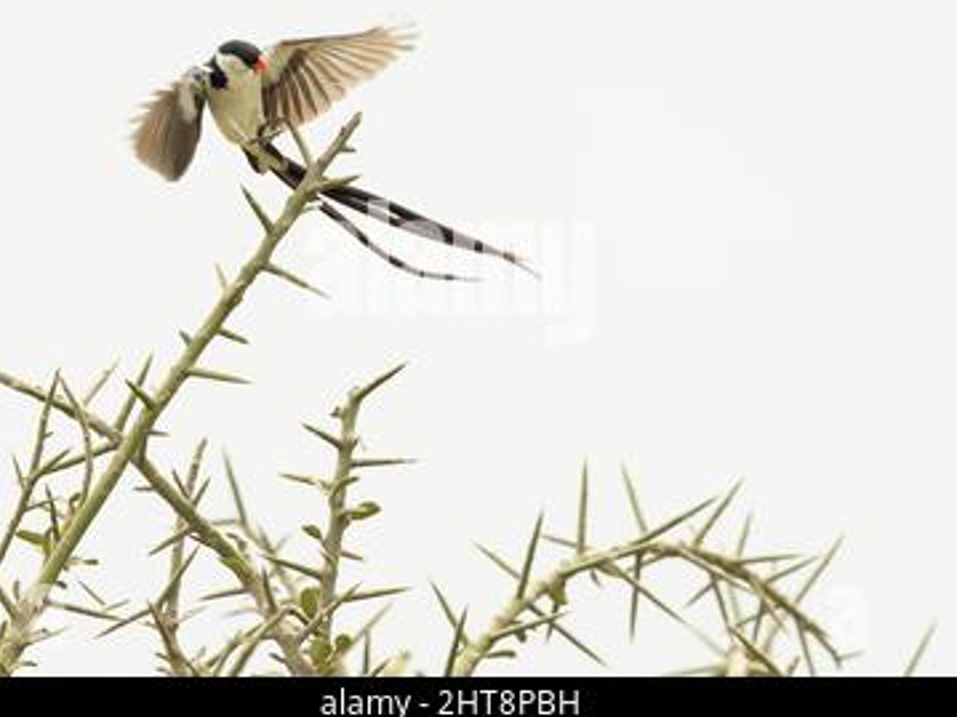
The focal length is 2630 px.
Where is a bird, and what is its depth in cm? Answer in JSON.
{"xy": [281, 107], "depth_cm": 117.4}
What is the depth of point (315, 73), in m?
1.19
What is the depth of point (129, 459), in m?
0.59
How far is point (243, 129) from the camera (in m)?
1.15
